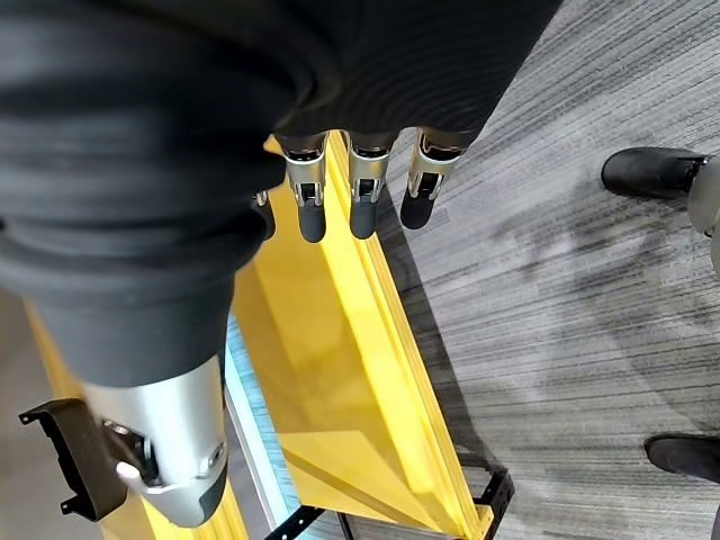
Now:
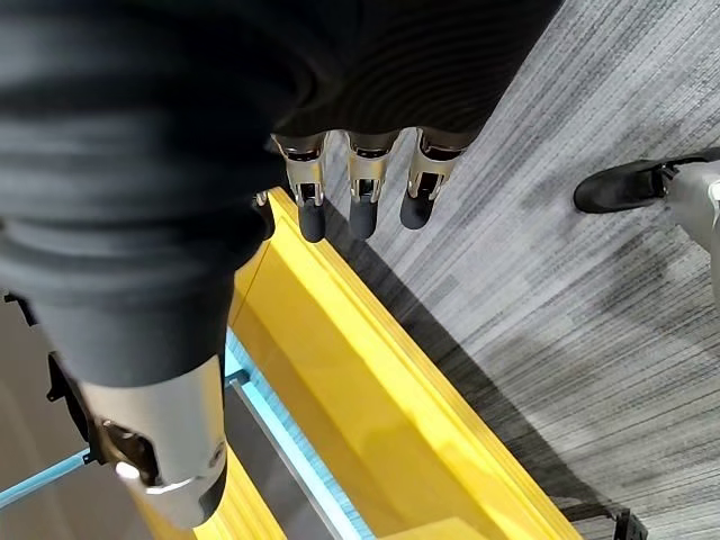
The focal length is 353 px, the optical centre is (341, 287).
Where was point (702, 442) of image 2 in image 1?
[598, 433]
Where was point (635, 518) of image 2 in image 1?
[509, 477]
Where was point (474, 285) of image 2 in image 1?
[462, 227]
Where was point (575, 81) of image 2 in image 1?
[664, 38]
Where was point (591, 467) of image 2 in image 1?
[491, 426]
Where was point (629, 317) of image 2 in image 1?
[592, 304]
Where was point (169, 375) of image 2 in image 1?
on the gripper
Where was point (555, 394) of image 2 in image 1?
[489, 354]
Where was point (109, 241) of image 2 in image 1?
on the gripper
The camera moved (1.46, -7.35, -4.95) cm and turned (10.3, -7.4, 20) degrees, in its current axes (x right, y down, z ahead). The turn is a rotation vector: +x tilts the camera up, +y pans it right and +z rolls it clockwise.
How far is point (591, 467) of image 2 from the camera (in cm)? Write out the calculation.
Match in image 1: (491, 426)
Lens distortion: small
With the camera's turn undone = (491, 426) rotated by (-10.3, 7.4, -20) degrees = (621, 438)
Disparity in x = 621 - 591 = 30 px
Pixels from centre = 621 - 341 = 280 px
Depth = (focal length * move right - pixels from centre * move ahead) / disparity = (353 * 1.46 - 280 * (-4.95)) / 30 = (515.38 - (-1386)) / 30 = 1901.38 / 30 = 63.4 cm
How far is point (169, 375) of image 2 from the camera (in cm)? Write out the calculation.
Match in image 1: it moves with the camera, so can't triangulate
Estimated depth ≈ 6.6 cm
